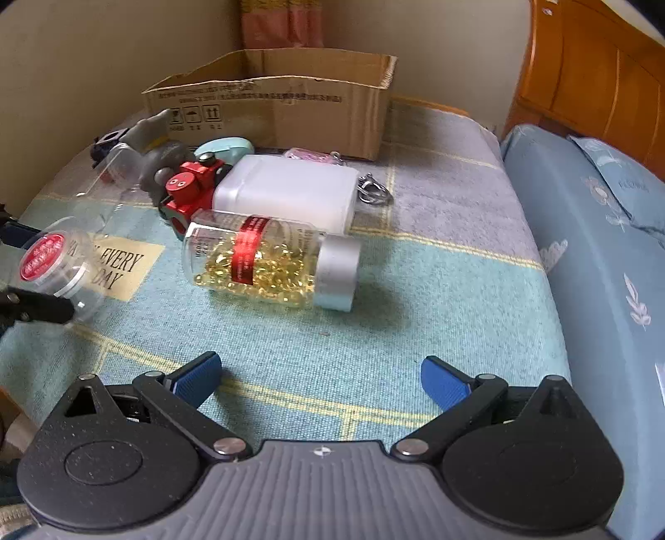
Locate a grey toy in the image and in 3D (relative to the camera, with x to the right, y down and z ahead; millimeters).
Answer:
[160,160], at (-128, -100, 208)

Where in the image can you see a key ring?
(371, 191)

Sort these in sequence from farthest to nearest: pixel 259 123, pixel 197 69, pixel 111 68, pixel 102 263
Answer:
pixel 111 68
pixel 197 69
pixel 259 123
pixel 102 263

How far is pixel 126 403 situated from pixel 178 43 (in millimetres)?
774

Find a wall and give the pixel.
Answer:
(83, 54)

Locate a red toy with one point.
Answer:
(193, 189)

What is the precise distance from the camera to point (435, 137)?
330 millimetres

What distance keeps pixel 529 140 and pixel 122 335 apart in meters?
1.00

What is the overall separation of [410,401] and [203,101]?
11.99 inches

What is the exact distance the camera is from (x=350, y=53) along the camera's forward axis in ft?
1.23

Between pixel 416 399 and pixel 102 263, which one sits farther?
pixel 102 263

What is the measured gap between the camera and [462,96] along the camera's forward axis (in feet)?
3.02

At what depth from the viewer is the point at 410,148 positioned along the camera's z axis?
0.995ft

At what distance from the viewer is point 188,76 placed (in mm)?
300

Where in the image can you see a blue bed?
(602, 232)

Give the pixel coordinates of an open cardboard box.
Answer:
[290,97]

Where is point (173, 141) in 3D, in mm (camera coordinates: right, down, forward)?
(-123, -119, 217)

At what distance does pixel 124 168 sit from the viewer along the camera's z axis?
22.7cm

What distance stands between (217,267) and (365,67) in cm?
42.1

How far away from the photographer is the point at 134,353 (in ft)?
0.50

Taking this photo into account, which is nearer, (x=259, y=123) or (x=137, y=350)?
(x=137, y=350)

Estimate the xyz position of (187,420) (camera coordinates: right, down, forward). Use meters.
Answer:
(-0.032, 0.033, 0.065)

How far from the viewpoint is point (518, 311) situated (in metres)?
0.17
